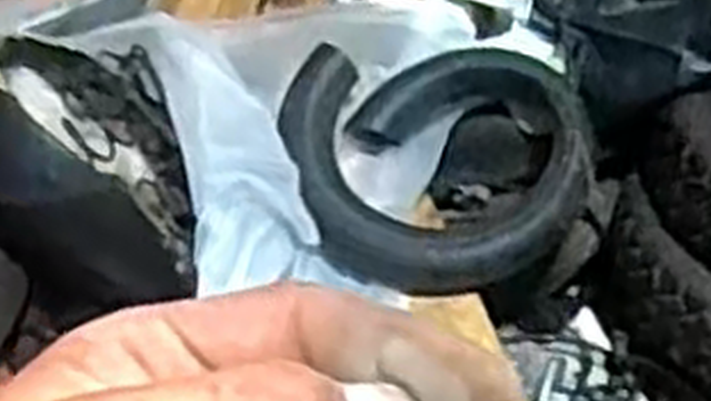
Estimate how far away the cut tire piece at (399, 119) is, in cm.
103.9
